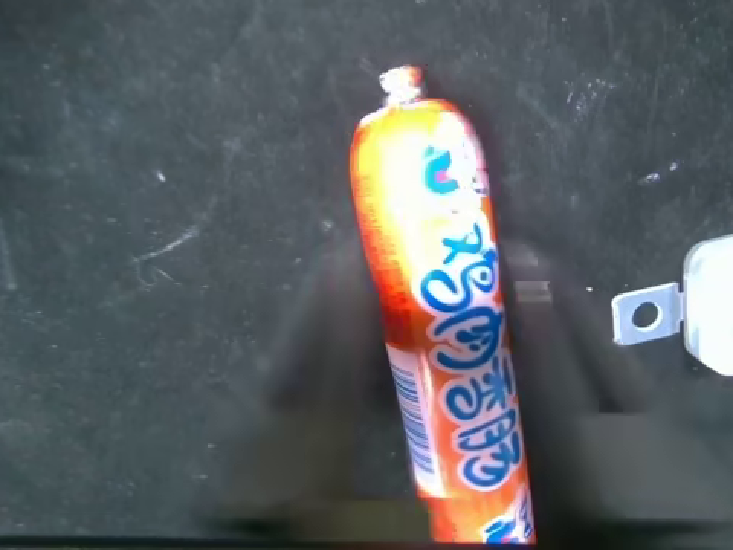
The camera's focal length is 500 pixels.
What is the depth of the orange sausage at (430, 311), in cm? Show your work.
Real span ≈ 2.8 cm
Edges: (381, 319), (503, 300)
Span in pixels = √((503 - 381)² + (319 - 300)²) = 123 px
Distance = focal length · real span / span in pixels = 500 · 2.8 / 123 = 11.4 cm
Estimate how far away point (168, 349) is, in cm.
12.5
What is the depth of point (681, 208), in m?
0.130
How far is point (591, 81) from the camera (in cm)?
11.8
